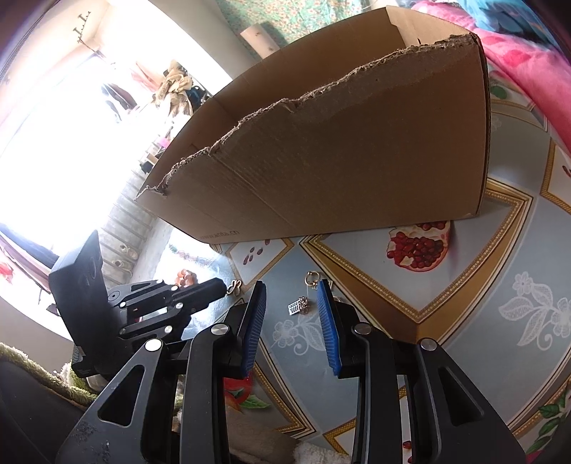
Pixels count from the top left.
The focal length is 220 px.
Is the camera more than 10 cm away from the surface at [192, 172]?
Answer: Yep.
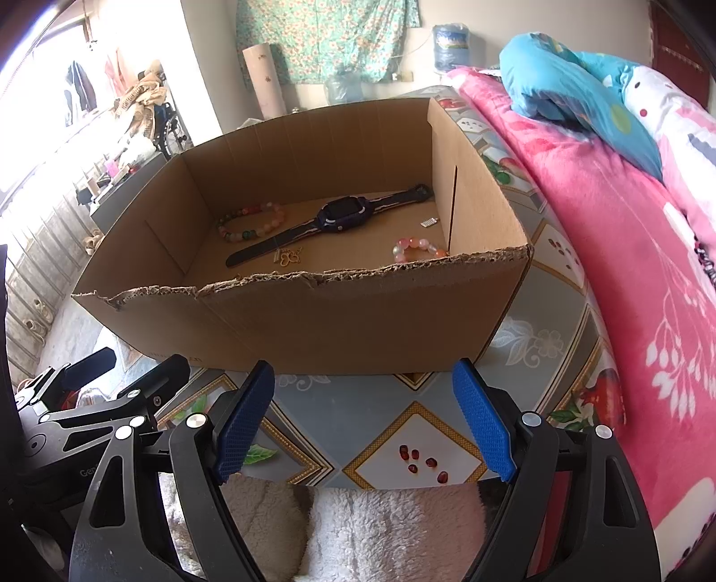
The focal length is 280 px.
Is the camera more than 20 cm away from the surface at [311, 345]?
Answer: Nope.
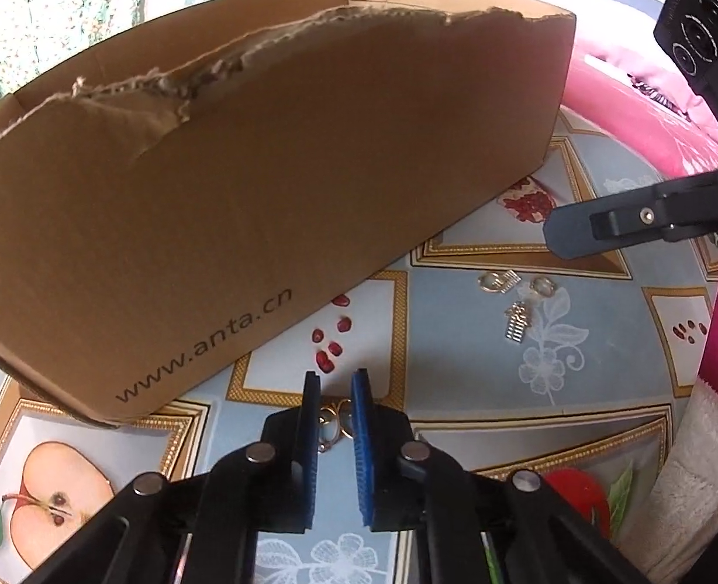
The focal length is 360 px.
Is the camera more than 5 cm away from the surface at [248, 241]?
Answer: Yep.
